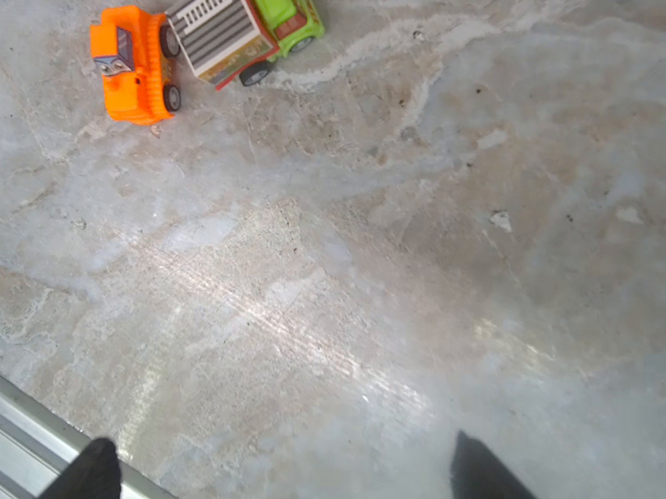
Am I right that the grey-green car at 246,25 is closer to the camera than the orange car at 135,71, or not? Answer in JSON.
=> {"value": true}
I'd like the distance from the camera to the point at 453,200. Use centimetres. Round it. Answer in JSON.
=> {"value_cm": 19}
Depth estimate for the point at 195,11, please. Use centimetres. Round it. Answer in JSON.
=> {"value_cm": 15}
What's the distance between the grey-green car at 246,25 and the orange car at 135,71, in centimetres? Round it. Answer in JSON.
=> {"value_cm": 6}
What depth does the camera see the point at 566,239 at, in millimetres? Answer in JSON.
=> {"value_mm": 182}
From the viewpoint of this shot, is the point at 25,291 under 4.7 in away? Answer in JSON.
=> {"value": false}
